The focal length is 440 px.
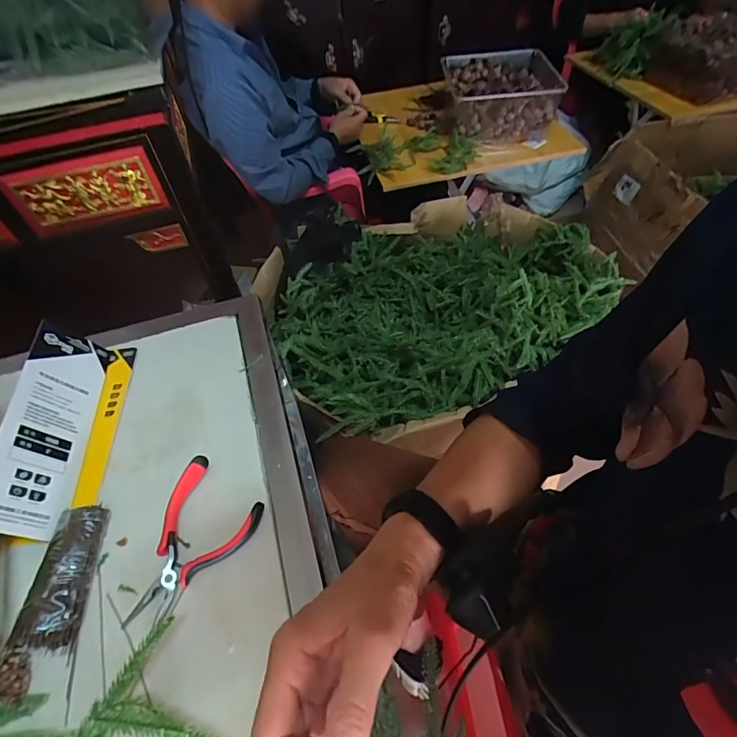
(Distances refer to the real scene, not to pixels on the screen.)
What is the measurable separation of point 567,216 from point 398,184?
95.2 cm

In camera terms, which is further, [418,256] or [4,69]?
[418,256]

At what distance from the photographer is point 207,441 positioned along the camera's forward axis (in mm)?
443

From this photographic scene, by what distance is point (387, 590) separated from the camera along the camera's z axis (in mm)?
239

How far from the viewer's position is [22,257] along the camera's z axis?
2.805ft

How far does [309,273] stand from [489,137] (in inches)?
26.41

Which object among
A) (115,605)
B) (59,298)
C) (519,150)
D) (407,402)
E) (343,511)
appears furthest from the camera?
(519,150)

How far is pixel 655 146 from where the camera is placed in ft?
4.292

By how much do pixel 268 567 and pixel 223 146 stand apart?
981 mm

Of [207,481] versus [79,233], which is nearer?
[207,481]

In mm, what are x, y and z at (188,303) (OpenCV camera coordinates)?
(-492, -179, 1197)

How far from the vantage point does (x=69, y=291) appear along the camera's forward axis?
3.193ft

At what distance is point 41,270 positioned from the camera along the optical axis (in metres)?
0.898

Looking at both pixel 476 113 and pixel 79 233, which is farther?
pixel 476 113

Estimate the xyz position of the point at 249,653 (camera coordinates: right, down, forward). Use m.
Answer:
(-0.089, 0.214, 0.328)

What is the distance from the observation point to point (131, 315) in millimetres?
1110

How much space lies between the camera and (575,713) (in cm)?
28.4

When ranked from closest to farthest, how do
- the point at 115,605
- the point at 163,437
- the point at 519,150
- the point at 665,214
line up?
the point at 115,605 → the point at 163,437 → the point at 665,214 → the point at 519,150

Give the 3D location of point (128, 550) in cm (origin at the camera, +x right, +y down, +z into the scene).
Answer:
(-21.0, 15.9, 38.2)

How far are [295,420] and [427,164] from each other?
0.849 meters

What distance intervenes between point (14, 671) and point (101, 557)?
8.8cm

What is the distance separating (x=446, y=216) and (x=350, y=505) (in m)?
0.787

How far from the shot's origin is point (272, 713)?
21.7 centimetres
